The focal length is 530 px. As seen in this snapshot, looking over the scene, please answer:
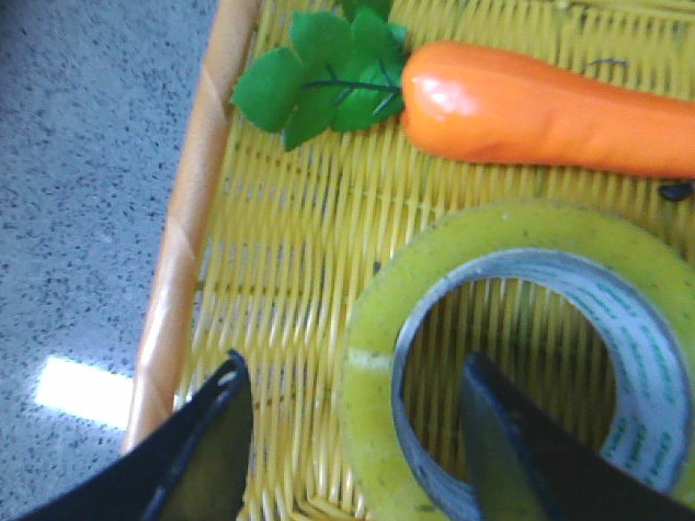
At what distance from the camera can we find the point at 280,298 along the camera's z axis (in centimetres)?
19.2

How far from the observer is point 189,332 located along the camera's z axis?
0.161m

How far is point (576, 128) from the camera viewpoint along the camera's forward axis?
0.180 meters

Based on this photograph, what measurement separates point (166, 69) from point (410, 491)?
0.670 feet

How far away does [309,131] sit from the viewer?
19.5 cm

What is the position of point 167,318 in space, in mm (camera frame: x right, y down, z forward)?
(-52, 17, 157)

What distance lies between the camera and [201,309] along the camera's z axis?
16.4 centimetres

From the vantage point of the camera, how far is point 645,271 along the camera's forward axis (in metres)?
0.154

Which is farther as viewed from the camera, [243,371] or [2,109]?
[2,109]

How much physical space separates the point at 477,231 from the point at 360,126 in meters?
0.071

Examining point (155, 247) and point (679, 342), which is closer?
point (679, 342)

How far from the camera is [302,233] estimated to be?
0.202 m

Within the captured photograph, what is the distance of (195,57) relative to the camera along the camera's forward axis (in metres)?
0.244

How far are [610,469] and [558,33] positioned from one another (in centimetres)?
19.5

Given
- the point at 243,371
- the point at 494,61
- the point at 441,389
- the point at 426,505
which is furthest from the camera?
the point at 441,389

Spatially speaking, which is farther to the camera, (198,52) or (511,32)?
(198,52)

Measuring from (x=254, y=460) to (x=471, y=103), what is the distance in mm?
141

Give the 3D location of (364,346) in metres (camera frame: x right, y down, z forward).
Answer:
(0.005, 0.025, 0.157)

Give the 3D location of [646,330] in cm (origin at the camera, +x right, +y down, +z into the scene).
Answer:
(8.8, 2.1, 16.0)

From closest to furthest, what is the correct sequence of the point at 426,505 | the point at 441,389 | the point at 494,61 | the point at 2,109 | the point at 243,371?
the point at 243,371
the point at 426,505
the point at 494,61
the point at 441,389
the point at 2,109

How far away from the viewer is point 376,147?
8.65 inches

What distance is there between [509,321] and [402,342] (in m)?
0.063

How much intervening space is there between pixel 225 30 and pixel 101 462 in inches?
6.72
